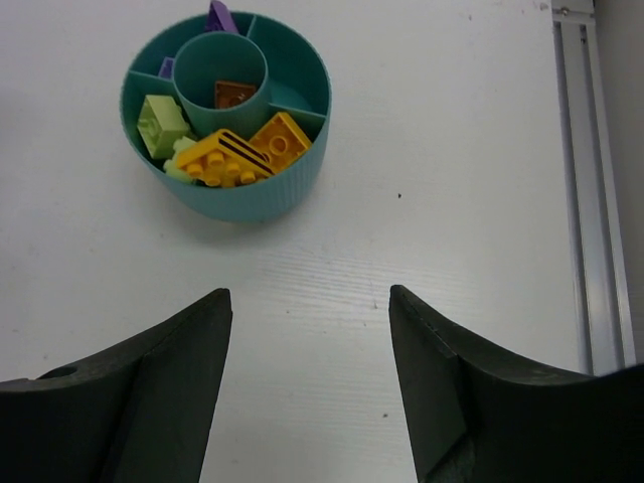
Question: From this vantage point, how far off is the teal dish at x=242, y=201? Use cm. Answer in a sentence.
Answer: The z-distance from the camera to the teal dish at x=242, y=201 is 28.5 cm.

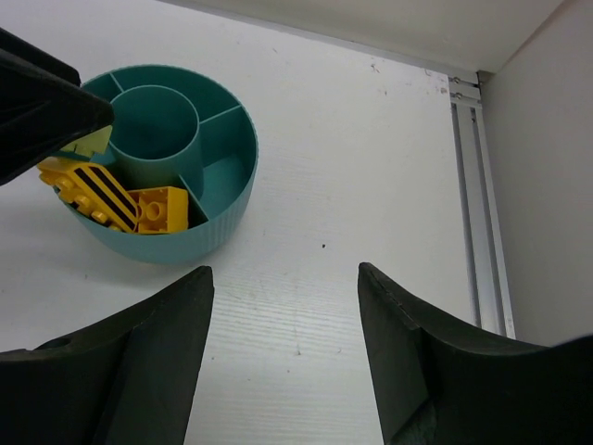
Question: From this vantage point, how far off is the metal rail at x=473, y=204? Use cm. Answer in a sentence.
Answer: The z-distance from the camera to the metal rail at x=473, y=204 is 44.7 cm.

